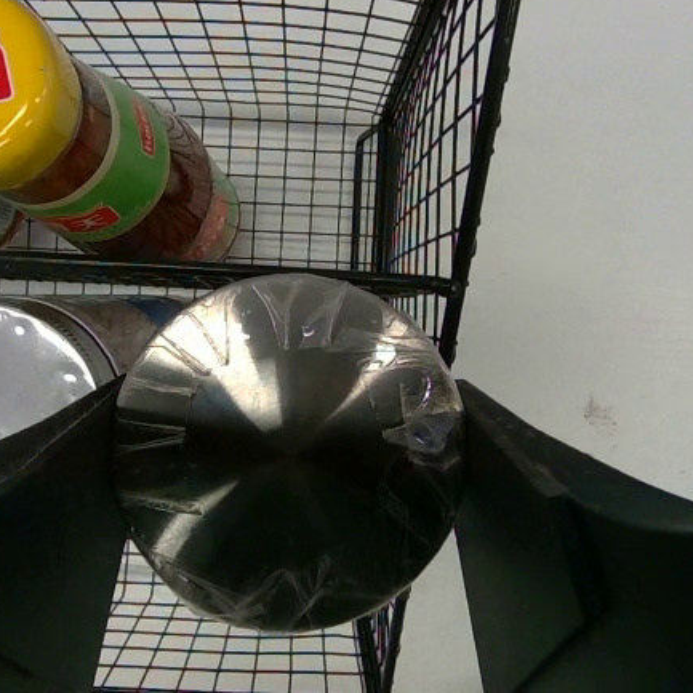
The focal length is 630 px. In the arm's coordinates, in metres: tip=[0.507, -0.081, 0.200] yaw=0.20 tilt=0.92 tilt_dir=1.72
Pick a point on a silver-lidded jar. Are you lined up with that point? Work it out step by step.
Silver-lidded jar: at (285, 453)
Where the gripper would land if it went straight down: (294, 390)
Offset right in the image ≈ -0.003 m
Offset up in the image ≈ -0.008 m
Image right, in the arm's axes = (cos(yaw), sin(yaw)) = (cos(0.20), sin(0.20)) = (0.980, 0.199)
Image up, in the arm's axes = (-sin(yaw), cos(yaw)) = (-0.199, 0.980)
Move = offset right × image right + offset up × image up = -0.003 × (0.980, 0.199) + (-0.008) × (-0.199, 0.980) = (-0.001, -0.008) m
Goal = tip + move = (0.507, -0.081) + (-0.001, -0.008) = (0.506, -0.089) m
Distance to move = √((-0.001)² + (-0.008)²) = 0.008 m
Lined up (within 0.02 m)? 0.008 < 0.02, so yes
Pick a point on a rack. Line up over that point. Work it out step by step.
Rack: at (495, 69)
Where the gripper would land if it went straight down: (294, 390)
Offset right in the image ≈ 0.035 m
Offset up in the image ≈ 0.062 m
Image right, in the arm's axes = (cos(yaw), sin(yaw)) = (cos(0.20), sin(0.20)) = (0.980, 0.199)
Image up, in the arm's axes = (-sin(yaw), cos(yaw)) = (-0.199, 0.980)
Move = offset right × image right + offset up × image up = 0.035 × (0.980, 0.199) + 0.062 × (-0.199, 0.980) = (0.022, 0.068) m
Goal = tip + move = (0.507, -0.081) + (0.022, 0.068) = (0.529, -0.013) m
Distance to move = √(0.022² + 0.068²) = 0.071 m
Lined up to begin with (within 0.02 m)? 0.071 ≥ 0.02, so no
